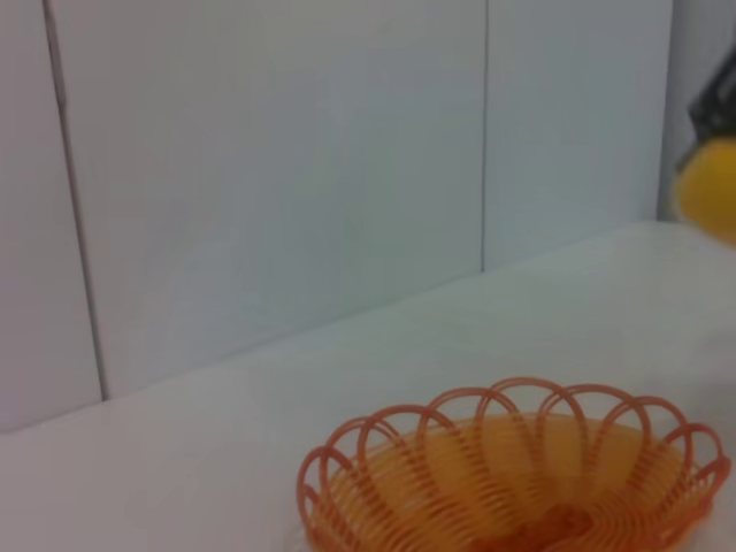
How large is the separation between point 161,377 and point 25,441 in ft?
0.313

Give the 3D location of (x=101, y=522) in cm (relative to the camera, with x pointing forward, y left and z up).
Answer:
(33.1, 12.1, -11.4)

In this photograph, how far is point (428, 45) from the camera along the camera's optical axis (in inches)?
23.10

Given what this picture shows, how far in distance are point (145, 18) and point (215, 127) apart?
0.256ft

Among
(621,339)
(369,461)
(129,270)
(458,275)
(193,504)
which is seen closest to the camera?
(369,461)

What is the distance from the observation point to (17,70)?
0.380 metres

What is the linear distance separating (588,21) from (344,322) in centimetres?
42.4

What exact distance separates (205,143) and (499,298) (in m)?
0.301

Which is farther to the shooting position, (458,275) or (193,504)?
(458,275)

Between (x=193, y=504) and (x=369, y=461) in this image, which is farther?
(x=193, y=504)

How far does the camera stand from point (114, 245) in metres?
0.438

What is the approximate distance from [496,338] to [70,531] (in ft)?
1.070

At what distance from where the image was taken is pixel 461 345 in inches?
20.65

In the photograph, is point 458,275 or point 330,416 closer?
point 330,416

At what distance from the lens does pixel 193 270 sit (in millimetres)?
480

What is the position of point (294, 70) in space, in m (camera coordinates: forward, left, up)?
(0.501, 0.046, 0.149)

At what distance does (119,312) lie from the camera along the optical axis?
0.450m

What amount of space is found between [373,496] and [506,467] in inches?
2.61

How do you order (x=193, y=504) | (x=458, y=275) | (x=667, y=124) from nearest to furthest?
(x=193, y=504), (x=458, y=275), (x=667, y=124)

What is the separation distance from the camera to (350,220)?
0.568 m

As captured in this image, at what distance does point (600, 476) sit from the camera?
0.308 metres

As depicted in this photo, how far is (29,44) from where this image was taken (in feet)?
1.250

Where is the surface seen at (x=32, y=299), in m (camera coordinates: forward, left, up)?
(0.412, 0.191, -0.012)
